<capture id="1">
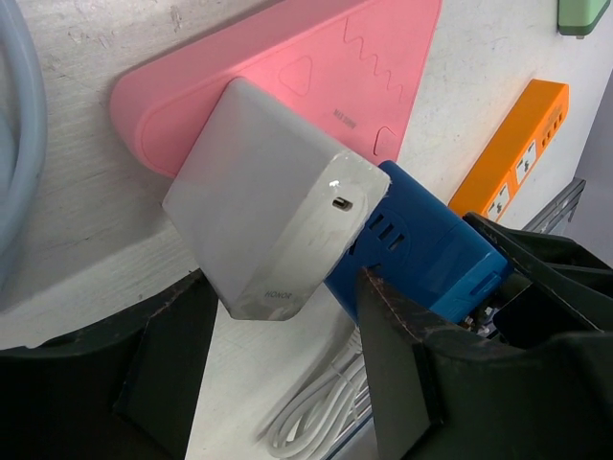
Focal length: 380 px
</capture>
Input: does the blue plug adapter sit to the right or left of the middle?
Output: right
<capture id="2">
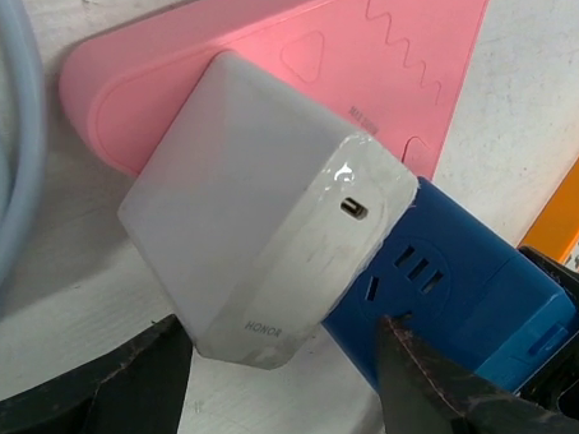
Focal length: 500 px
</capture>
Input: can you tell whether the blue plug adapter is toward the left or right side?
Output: right
